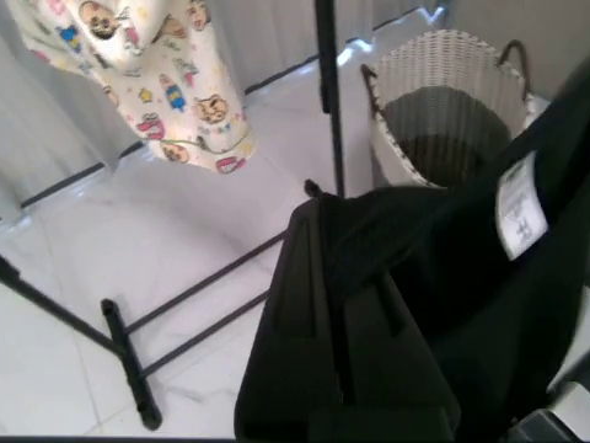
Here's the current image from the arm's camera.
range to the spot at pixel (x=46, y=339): 1119 millimeters.
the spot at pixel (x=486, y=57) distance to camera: 947 millimeters.
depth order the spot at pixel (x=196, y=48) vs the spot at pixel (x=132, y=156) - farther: The spot at pixel (x=132, y=156).
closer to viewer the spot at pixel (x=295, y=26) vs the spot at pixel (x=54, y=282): The spot at pixel (x=54, y=282).
